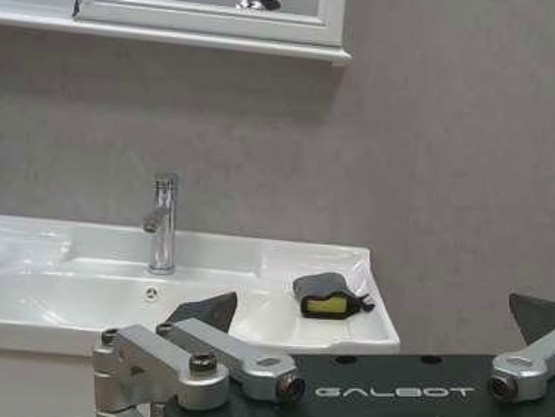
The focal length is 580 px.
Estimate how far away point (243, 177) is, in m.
1.157
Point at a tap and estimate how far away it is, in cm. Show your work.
Location: (162, 218)
Opposite edges: (157, 274), (162, 173)
Size in pixels = sqrt((162 - 157)^2 + (274 - 173)^2) = 101 px
Real size ≈ 19.5 cm
Distance from the camera = focal length * real size / size in pixels = 580 * 19.5 / 101 = 112.0 cm
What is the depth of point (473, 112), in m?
1.170
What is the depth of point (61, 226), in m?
1.127
